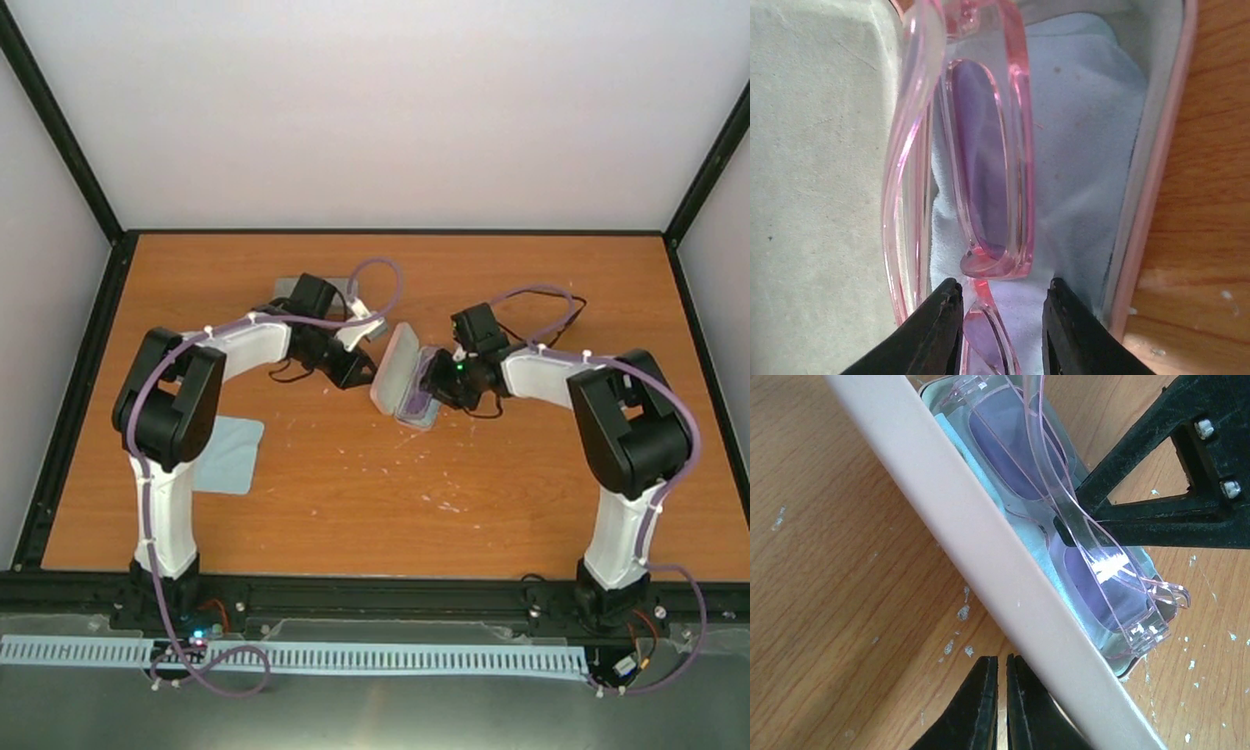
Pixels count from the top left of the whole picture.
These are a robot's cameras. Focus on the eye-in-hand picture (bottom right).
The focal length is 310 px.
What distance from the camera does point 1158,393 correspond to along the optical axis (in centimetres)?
23.2

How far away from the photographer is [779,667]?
0.341ft

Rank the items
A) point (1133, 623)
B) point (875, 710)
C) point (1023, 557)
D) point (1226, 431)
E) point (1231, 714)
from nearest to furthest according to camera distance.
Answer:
point (1023, 557) → point (1226, 431) → point (875, 710) → point (1133, 623) → point (1231, 714)

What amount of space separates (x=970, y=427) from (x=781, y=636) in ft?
0.366

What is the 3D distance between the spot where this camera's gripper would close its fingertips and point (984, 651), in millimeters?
41

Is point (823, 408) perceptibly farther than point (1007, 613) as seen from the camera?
Yes

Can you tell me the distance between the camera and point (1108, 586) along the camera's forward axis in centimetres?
13.7

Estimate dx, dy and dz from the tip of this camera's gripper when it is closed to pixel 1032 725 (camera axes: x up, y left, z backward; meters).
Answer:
(0.004, -0.005, 0.038)

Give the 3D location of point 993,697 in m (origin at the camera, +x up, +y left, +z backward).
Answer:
(-0.032, 0.001, -0.073)

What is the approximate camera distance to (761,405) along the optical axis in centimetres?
11.8

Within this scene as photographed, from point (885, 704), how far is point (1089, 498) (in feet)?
0.369

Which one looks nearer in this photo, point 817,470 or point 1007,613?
point 1007,613

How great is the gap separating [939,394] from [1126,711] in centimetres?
13.5

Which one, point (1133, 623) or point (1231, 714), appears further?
point (1231, 714)

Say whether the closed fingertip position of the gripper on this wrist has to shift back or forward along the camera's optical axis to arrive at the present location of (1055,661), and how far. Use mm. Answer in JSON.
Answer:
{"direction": "back", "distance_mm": 33}

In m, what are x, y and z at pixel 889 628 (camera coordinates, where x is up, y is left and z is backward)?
(-0.026, 0.043, -0.121)

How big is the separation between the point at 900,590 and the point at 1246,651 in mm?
233

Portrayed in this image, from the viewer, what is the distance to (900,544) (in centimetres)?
13.0

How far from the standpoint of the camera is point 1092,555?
130 mm

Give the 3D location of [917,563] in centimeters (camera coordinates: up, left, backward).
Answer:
(0.0, 3.4, -13.1)

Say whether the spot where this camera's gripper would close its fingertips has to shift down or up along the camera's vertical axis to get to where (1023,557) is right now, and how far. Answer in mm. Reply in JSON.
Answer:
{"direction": "up", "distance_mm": 36}

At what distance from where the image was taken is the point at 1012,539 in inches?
2.41

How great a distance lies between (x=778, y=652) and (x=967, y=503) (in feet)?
0.307

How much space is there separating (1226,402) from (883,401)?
0.095 meters

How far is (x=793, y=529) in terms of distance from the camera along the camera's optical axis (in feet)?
0.374

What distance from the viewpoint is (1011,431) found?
0.140m

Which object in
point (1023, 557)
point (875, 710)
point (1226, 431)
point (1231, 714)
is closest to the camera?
point (1023, 557)
